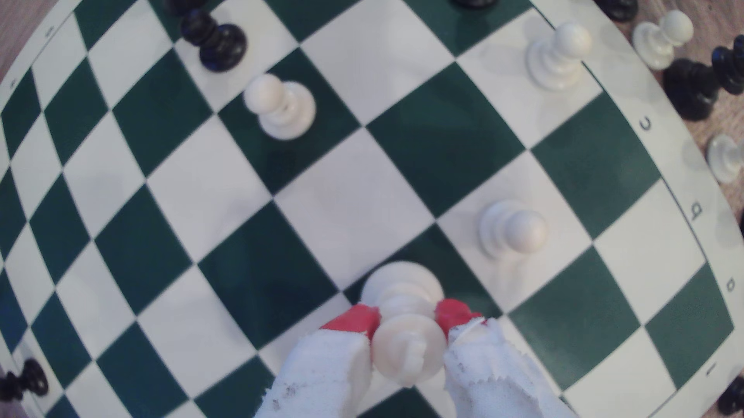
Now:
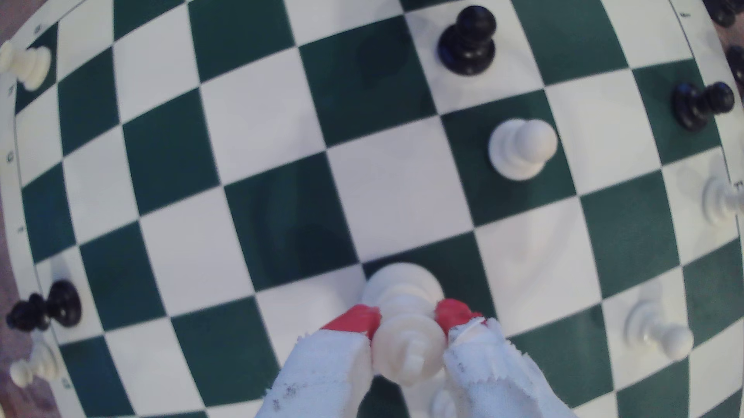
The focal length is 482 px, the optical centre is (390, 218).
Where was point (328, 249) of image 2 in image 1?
[168, 262]
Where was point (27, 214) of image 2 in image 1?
out of view
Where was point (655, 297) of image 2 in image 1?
[505, 196]
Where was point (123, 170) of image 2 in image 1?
[37, 256]
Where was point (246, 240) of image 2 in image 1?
[117, 277]
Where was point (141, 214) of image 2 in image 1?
[55, 285]
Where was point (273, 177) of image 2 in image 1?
[119, 219]
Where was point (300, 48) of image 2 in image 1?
[112, 111]
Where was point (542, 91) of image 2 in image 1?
[296, 50]
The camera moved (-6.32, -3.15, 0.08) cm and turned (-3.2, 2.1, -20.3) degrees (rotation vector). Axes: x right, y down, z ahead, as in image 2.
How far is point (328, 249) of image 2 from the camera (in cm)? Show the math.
In image 1: (168, 262)
Lens distortion: too large to triangulate
Estimated depth ~ 14.8 cm
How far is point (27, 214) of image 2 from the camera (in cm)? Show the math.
In image 1: out of view, so can't triangulate
Estimated depth ~ 15.2 cm
